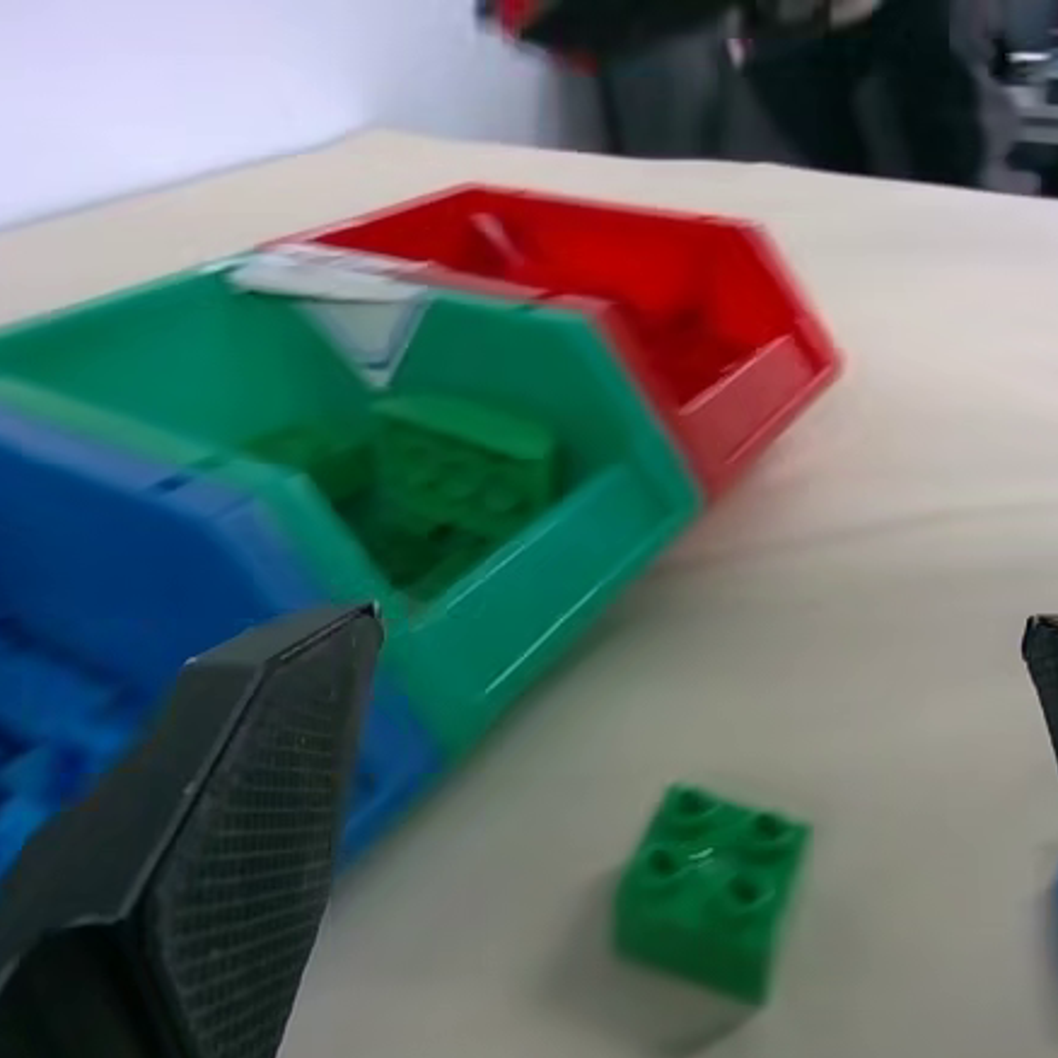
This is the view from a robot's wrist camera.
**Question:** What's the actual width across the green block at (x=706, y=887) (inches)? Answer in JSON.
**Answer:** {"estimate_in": 1.2}

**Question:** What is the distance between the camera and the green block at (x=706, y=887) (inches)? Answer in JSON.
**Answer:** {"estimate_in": 7.0}

